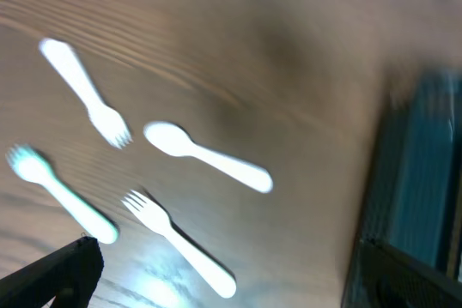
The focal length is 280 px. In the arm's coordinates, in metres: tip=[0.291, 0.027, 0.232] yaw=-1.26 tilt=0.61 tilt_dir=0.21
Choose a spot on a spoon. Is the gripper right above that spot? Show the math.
Spoon: at (206, 158)
Spot straight below the gripper: (211, 213)
Gap right in the picture ~ -0.006 m
Gap up in the picture ~ 0.066 m
Picture right, in the arm's axes = (cos(yaw), sin(yaw)) = (cos(-1.26), sin(-1.26)) = (0.306, -0.952)
Picture up, in the arm's axes = (-sin(yaw), cos(yaw)) = (0.952, 0.306)
Move = gap right * picture right + gap up * picture up = -0.006 * (0.306, -0.952) + 0.066 * (0.952, 0.306) = (0.061, 0.026) m
Goal = tip + move = (0.291, 0.027) + (0.061, 0.026) = (0.352, 0.053) m
Length of the move = sqrt(0.061**2 + 0.026**2) = 0.066 m
Lined up (within 0.02 m)? 0.066 >= 0.02, so no
